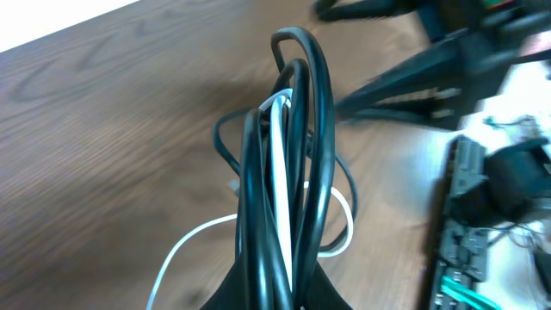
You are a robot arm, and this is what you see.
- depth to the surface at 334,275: 364 mm
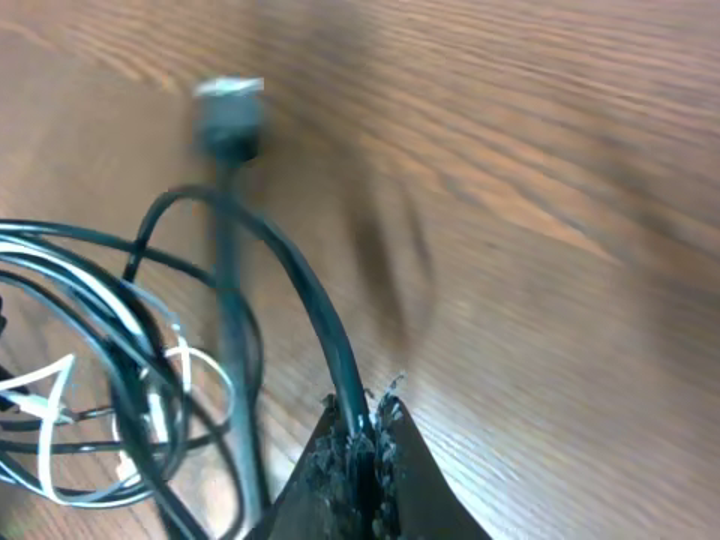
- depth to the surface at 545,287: 250 mm
